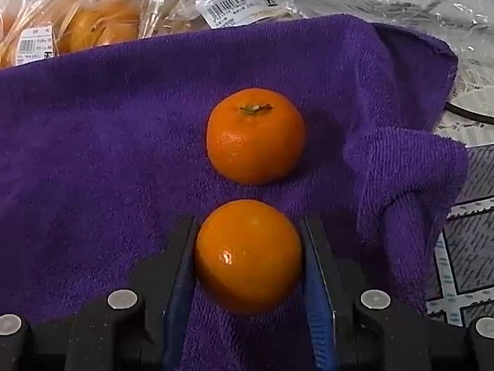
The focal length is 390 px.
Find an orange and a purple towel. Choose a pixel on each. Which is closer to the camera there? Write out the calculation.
Orange: at (249, 260), depth: about 9.4 cm
Purple towel: at (83, 152), depth: about 20.7 cm
Depths: 9.4 < 20.7
Closer to the camera: orange
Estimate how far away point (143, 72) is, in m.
0.221
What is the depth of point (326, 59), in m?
0.194
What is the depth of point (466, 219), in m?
0.138
